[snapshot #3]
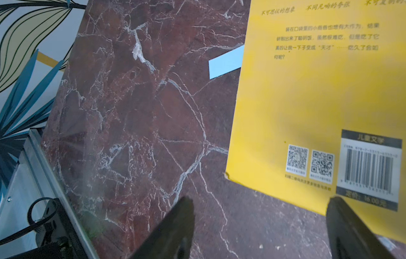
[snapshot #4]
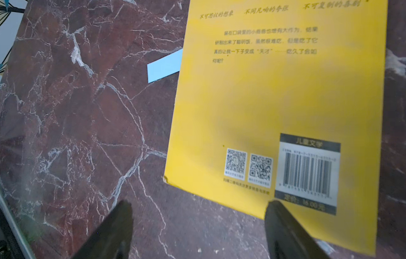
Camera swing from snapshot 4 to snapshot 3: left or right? Left.
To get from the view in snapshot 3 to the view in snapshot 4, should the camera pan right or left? Right.
